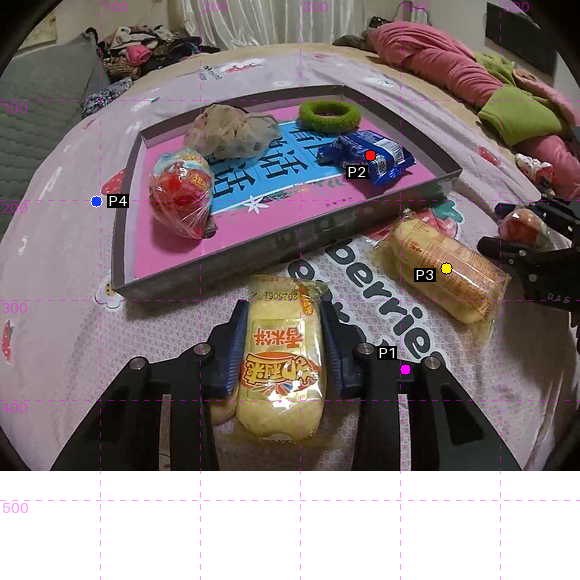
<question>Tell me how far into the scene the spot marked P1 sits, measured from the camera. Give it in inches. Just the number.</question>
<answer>2.7</answer>
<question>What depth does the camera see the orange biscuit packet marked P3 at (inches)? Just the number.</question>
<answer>4.1</answer>
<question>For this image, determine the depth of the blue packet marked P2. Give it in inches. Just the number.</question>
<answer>6.5</answer>
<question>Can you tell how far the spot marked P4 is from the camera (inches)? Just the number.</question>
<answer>7.3</answer>
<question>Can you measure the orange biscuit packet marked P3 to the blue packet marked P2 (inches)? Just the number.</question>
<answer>4.3</answer>
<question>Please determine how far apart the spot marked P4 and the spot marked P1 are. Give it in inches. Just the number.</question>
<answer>12.0</answer>
